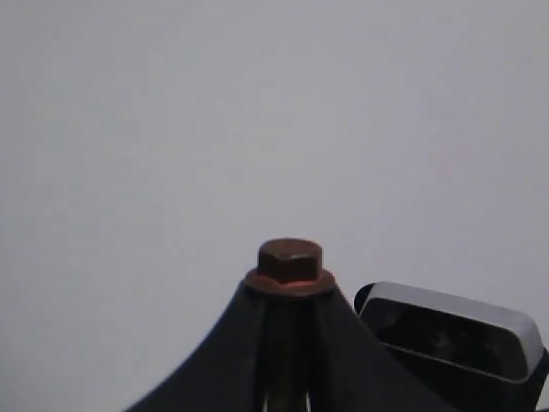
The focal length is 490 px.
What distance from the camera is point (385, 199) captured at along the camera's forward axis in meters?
0.562

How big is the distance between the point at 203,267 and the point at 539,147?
0.401 m

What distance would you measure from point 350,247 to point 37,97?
1.319ft

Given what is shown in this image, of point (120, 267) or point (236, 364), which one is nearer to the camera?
point (236, 364)

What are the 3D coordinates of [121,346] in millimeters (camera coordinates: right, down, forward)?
(-182, 166, 602)

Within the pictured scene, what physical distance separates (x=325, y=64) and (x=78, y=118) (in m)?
0.291

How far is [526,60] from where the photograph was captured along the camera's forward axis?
532mm

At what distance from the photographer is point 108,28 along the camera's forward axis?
21.81 inches

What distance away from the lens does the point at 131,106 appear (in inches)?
22.23

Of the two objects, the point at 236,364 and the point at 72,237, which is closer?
the point at 236,364

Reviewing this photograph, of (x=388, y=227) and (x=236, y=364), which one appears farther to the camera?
(x=388, y=227)

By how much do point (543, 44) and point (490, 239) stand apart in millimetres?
220

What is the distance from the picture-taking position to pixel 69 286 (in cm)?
59.5

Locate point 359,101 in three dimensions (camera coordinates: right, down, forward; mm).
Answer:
(96, -118, 550)

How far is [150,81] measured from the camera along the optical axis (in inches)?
22.03

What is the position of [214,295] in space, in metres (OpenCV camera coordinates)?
(-0.070, 0.105, 0.588)

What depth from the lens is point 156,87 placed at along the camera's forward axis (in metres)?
0.559

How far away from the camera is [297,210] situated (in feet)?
1.871

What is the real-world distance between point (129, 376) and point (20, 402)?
137 mm

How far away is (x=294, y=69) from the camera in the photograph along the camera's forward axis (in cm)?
54.9

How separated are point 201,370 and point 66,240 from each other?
1.842 feet
